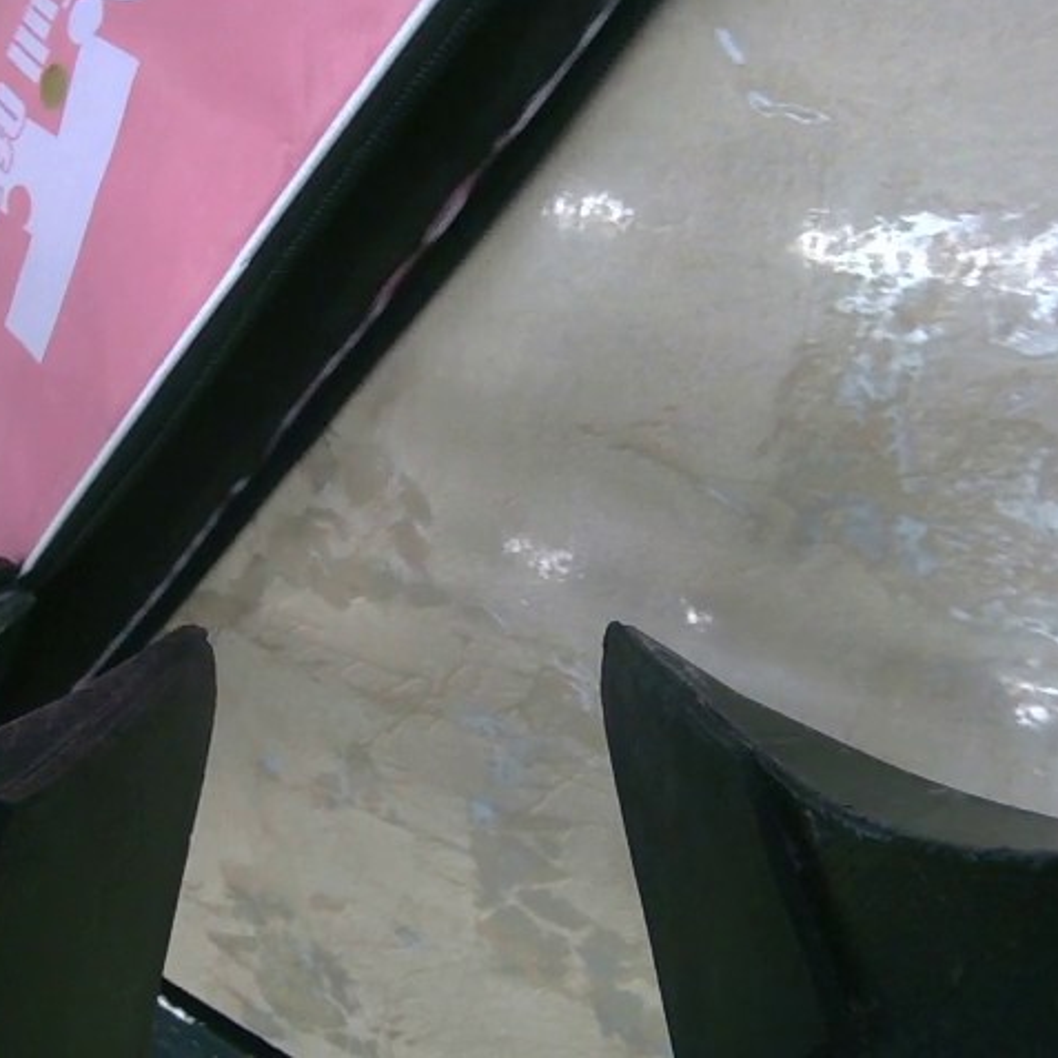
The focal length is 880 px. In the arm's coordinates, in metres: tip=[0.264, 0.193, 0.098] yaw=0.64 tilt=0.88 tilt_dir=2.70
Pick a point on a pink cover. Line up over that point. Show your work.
Pink cover: at (136, 131)
Where the gripper would land: (573, 571)
Error right in the picture ≈ -0.094 m
Error up in the picture ≈ 0.108 m
Picture right, in the arm's axes = (cos(yaw), sin(yaw)) = (cos(0.64), sin(0.64)) = (0.802, 0.597)
Picture up, in the arm's axes = (-sin(yaw), cos(yaw)) = (-0.597, 0.802)
Move = error right · picture right + error up · picture up = -0.094 · (0.802, 0.597) + 0.108 · (-0.597, 0.802) = (-0.140, 0.030) m
Target = tip + move = (0.264, 0.193) + (-0.140, 0.030) = (0.124, 0.223) m
Distance to move = √((-0.140)² + 0.030²) = 0.143 m
Lined up before moving (within 0.02 m)? 0.143 ≥ 0.02, so no
